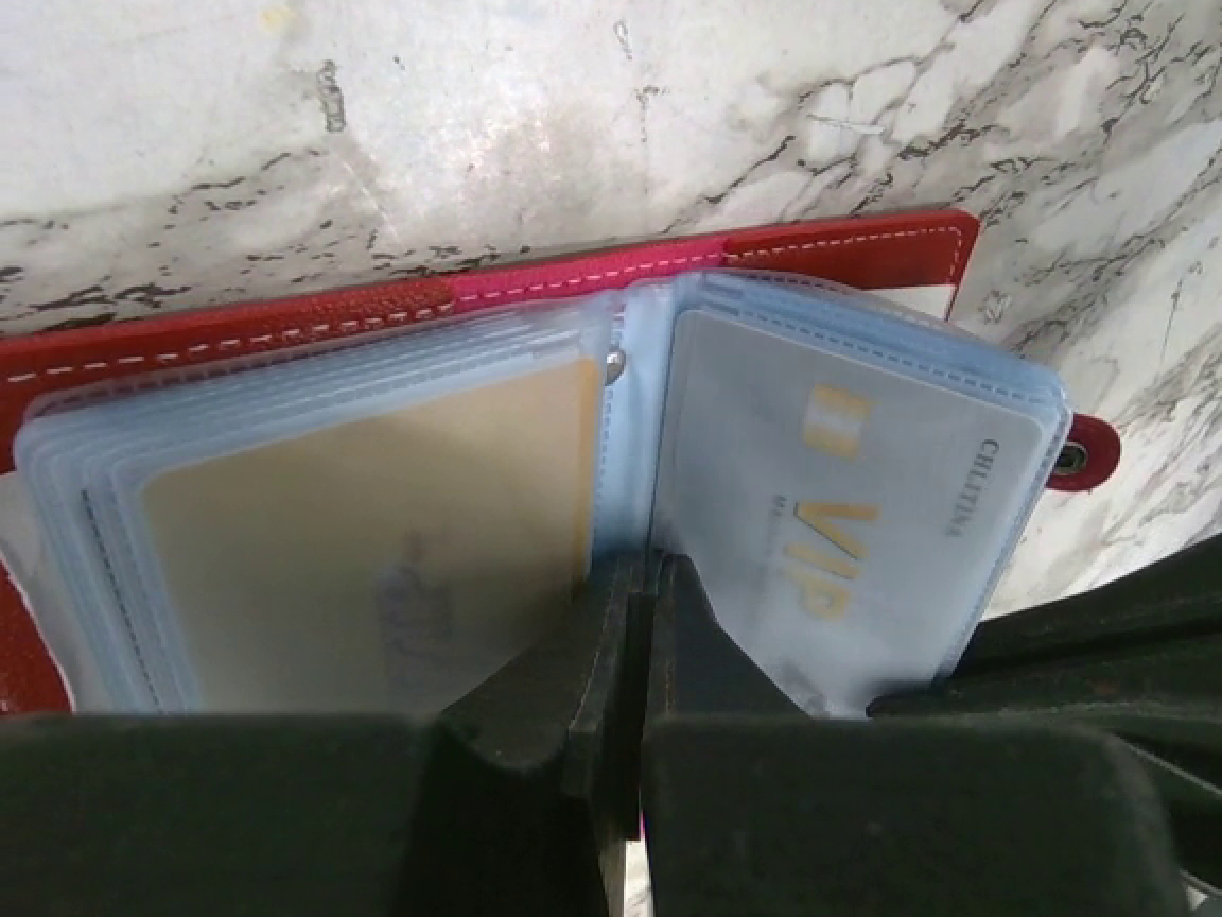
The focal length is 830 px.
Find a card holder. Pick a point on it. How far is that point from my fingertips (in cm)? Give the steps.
Where the fingertips would meet: pixel (648, 572), depth ≈ 14.9 cm
Card holder: pixel (351, 529), depth ≈ 9.6 cm
Ahead = object depth − fingertip depth = 9.6 − 14.9 = -5.3 cm
Right of the fingertips ≈ -3.2 cm
Down from the fingertips ≈ -1.2 cm
Straight-line distance = √(ahead² + right² + down²) = √((-5.3)² + (-3.2)² + (-1.2)²) = 6.3 cm
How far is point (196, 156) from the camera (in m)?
0.079
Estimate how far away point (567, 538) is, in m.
0.121
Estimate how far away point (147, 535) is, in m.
0.081
